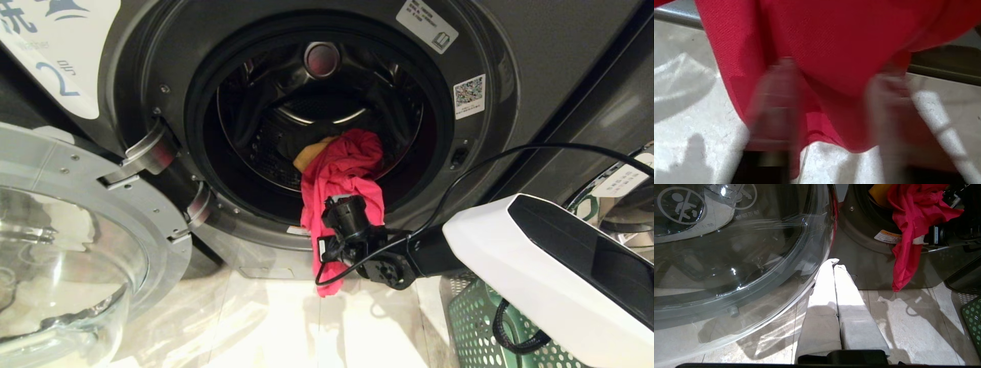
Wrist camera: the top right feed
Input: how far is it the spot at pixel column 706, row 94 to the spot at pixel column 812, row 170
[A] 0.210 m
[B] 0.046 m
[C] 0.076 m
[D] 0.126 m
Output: A
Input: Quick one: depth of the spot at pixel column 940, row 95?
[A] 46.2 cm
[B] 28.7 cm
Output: A
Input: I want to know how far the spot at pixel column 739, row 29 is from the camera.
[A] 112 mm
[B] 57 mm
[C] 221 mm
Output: A
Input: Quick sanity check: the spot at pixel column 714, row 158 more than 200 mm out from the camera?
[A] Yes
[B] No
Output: A
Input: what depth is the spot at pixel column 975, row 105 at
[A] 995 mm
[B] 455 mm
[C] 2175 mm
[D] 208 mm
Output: B
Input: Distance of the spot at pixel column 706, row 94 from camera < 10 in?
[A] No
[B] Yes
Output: A
